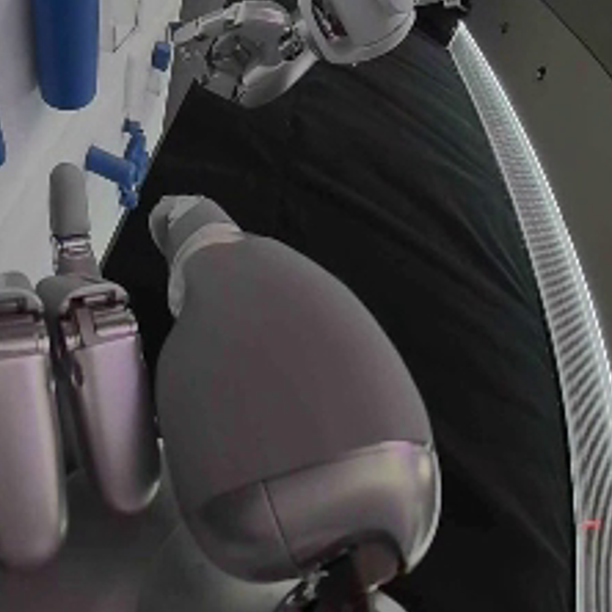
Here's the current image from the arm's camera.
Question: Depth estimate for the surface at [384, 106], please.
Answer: Approximately 174.1 centimetres.

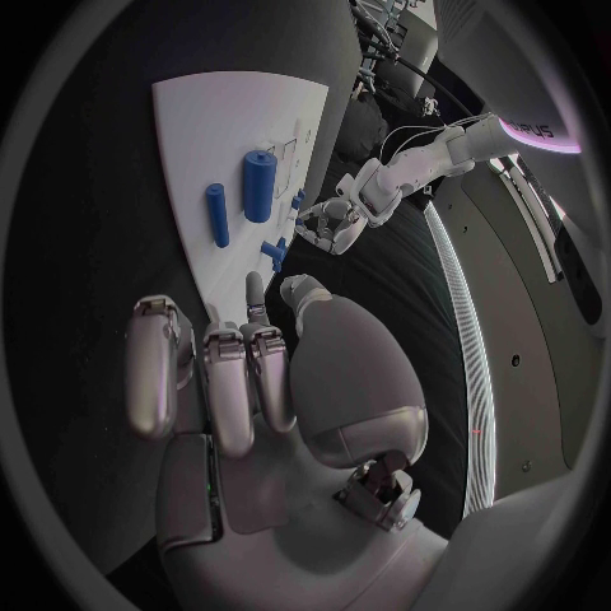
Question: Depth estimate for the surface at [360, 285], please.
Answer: Approximately 114.6 centimetres.

